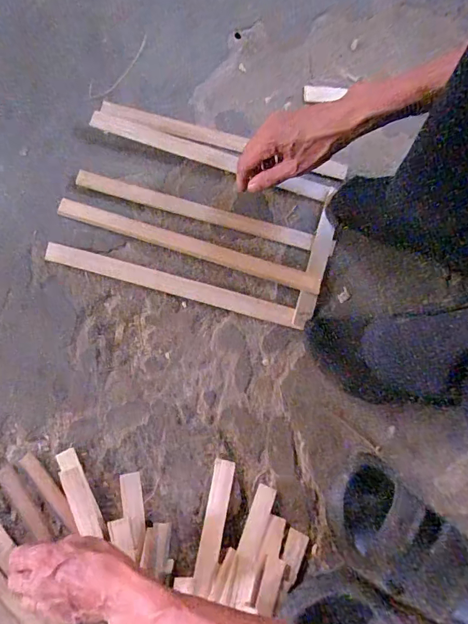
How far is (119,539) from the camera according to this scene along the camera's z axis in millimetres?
450

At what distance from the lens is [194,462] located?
0.486 meters

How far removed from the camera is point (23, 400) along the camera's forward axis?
472mm

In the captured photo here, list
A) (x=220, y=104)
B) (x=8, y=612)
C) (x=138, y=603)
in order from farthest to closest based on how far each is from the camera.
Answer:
1. (x=220, y=104)
2. (x=8, y=612)
3. (x=138, y=603)

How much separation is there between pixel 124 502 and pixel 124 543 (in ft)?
0.132

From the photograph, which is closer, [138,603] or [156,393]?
[138,603]

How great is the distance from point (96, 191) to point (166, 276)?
5.57 inches

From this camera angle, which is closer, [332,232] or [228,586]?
[228,586]

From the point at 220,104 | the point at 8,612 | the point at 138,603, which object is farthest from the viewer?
the point at 220,104

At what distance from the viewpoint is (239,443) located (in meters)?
0.499

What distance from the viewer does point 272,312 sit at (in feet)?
1.705

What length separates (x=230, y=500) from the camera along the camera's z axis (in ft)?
1.589

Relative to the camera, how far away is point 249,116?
55.2 centimetres

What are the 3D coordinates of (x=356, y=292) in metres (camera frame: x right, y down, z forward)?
(0.146, -0.027, 0.528)

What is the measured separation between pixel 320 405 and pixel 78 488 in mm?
297

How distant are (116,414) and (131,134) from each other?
1.151 feet

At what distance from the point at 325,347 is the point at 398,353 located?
8.0 cm

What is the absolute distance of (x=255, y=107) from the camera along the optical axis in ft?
1.827

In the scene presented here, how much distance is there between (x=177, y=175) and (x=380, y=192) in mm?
254

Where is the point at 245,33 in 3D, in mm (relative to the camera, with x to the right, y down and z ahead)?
(14, -389, 553)

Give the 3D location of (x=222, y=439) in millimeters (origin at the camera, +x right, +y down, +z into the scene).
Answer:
(-17, 148, 496)

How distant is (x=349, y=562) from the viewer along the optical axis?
49.3cm

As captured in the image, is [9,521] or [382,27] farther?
[382,27]
